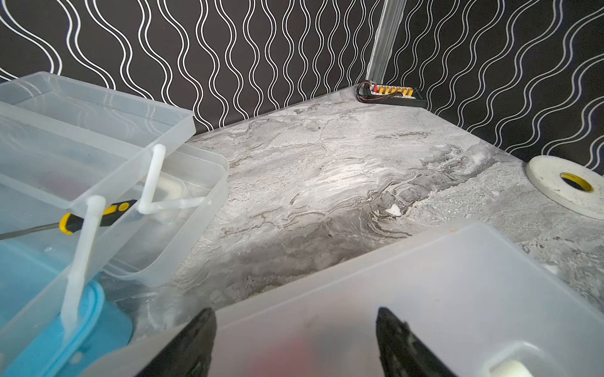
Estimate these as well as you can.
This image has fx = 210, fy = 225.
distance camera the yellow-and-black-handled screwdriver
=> 17.3cm.
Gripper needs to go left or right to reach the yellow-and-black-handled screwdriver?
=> Left.
